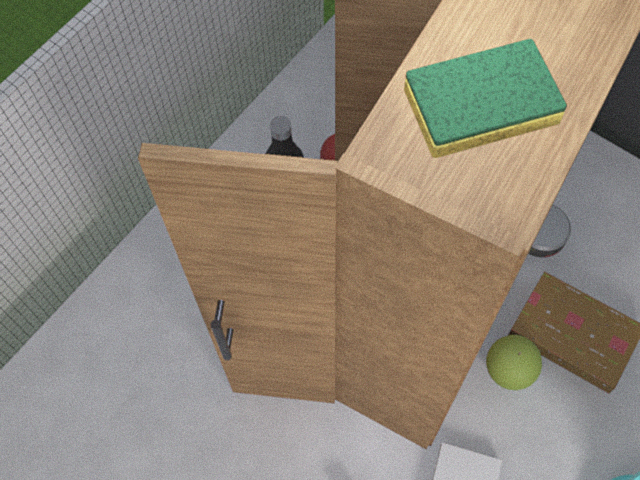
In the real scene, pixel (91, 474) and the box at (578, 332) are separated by 74 centimetres, point to point.
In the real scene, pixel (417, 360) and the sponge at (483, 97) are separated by 37 centimetres, point to point.
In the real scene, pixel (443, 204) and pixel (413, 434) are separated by 64 centimetres, point to point.
